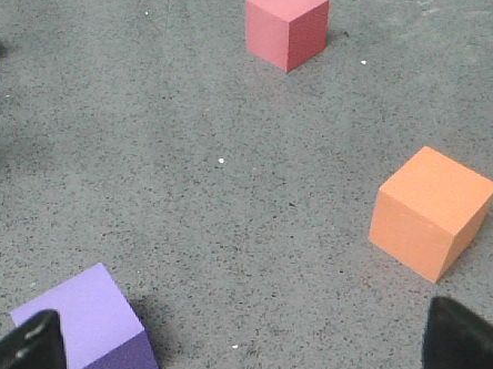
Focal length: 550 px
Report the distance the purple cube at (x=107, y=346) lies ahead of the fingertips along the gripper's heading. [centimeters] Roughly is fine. roughly 16 centimeters
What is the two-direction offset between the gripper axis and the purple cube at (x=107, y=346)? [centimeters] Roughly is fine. left: 8 centimeters and down: 12 centimeters
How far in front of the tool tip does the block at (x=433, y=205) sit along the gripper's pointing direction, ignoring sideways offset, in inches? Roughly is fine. roughly 10 inches
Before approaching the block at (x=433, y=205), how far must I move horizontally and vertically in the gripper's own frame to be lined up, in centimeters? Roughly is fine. right: 13 centimeters and down: 7 centimeters
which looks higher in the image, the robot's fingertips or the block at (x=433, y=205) the block at (x=433, y=205)
